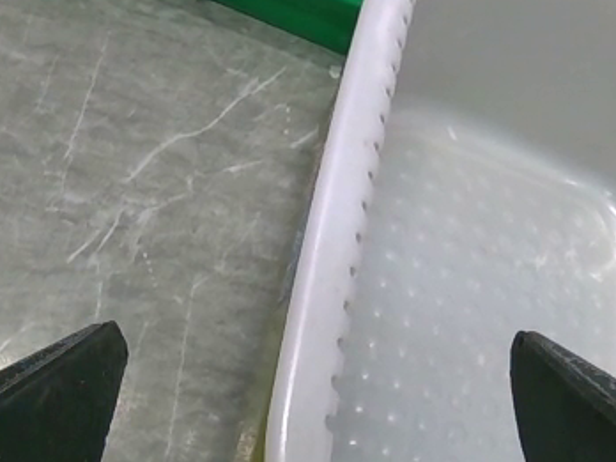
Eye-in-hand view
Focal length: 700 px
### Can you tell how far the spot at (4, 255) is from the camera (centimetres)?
Looks like 35.8 cm.

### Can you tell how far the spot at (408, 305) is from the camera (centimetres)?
Looks like 38.3 cm.

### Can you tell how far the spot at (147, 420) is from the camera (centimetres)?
Looks like 35.0 cm.

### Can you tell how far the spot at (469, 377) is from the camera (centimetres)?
Looks like 37.9 cm.

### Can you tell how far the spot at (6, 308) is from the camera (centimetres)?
Looks like 34.9 cm.

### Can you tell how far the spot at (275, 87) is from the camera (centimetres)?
Looks like 44.6 cm.

